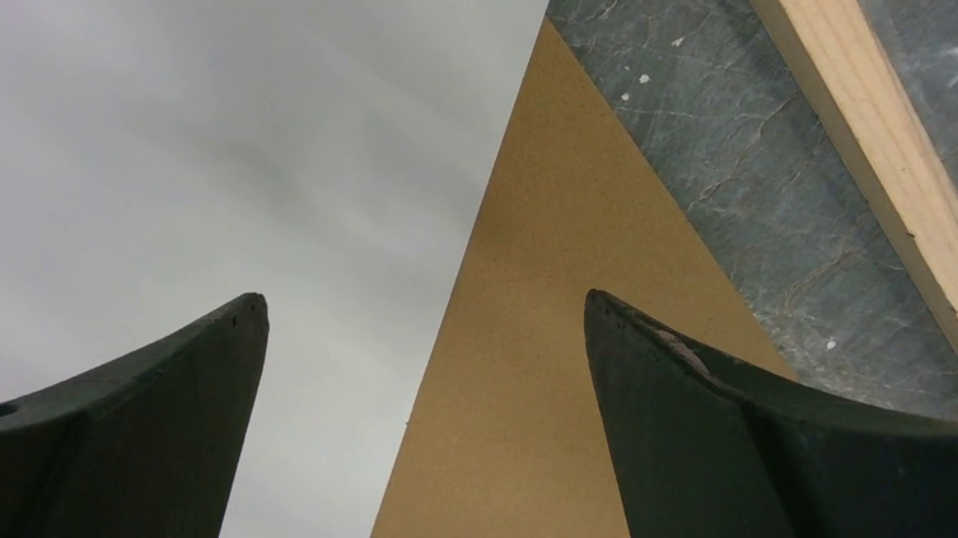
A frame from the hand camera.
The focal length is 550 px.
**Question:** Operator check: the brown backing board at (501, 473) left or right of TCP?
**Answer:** right

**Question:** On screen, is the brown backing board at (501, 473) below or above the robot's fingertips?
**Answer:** below

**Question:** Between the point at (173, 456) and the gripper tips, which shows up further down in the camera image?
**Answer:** the point at (173, 456)

